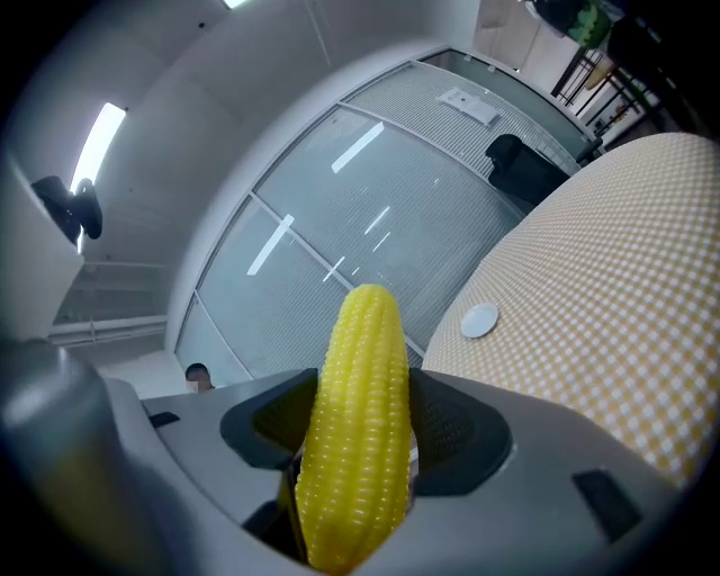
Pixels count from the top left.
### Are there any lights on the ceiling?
Yes, there are bright strip lights on the ceiling.

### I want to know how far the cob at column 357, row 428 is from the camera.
6.4cm

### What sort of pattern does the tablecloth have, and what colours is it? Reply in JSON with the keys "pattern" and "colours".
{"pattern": "checked", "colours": ["white", "yellow-tan"]}

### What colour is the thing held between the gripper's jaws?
Bright yellow

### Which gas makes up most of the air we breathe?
Nitrogen

